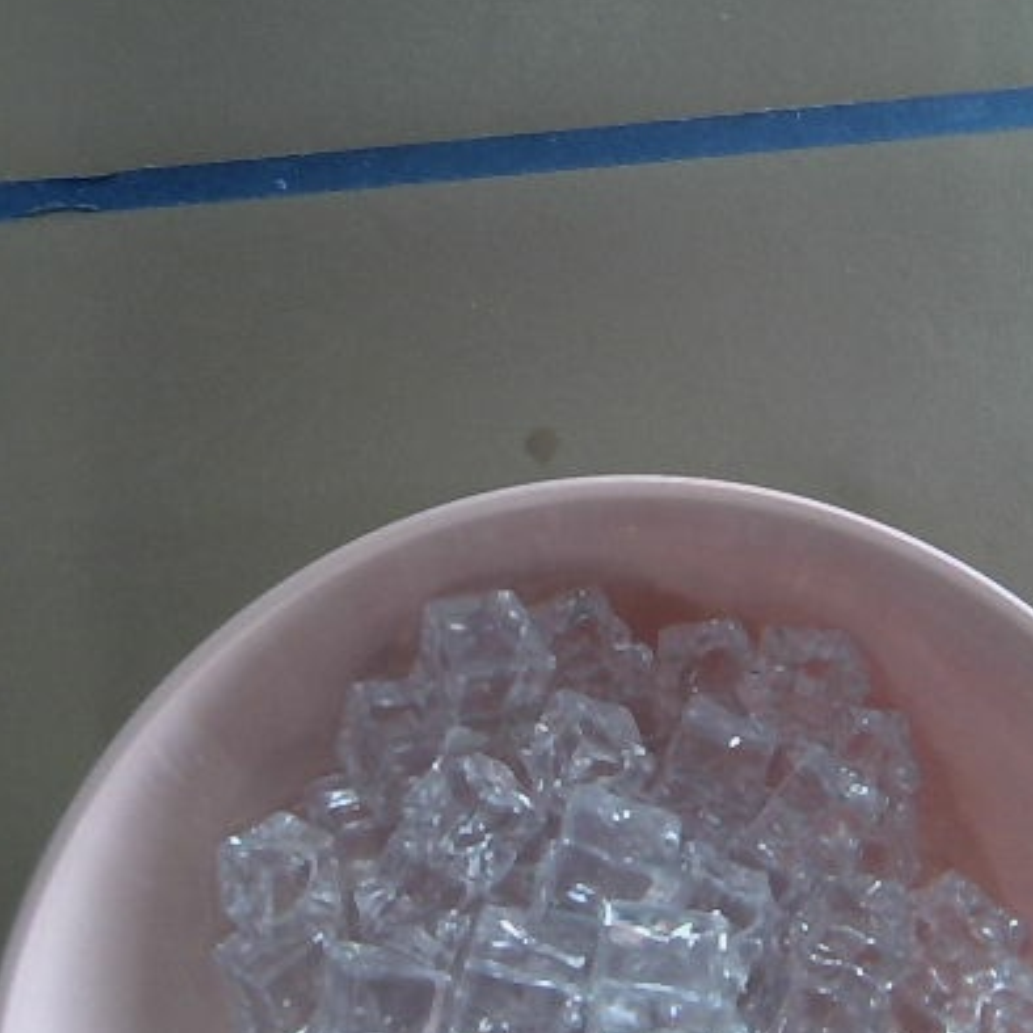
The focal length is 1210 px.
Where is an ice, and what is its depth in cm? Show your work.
Location: (384, 1000)
Edges: (318, 1006), (439, 1026)
Size in pixels = sqrt((439 - 318)**2 + (1026 - 1006)**2) = 123 px
Real size ~ 2.4 cm
Depth = focal length * real size / size in pixels = 1210 * 2.4 / 123 = 23.6 cm
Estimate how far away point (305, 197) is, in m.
0.302
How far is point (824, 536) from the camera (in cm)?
19.5
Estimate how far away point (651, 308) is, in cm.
29.7
